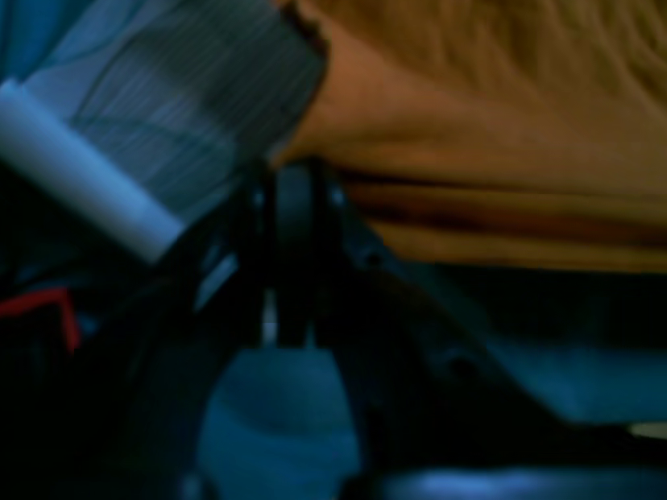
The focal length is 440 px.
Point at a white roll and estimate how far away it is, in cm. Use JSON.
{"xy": [75, 169], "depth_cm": 13.4}
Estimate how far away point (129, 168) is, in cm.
15.5
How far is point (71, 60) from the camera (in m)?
0.150
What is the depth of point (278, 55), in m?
0.170
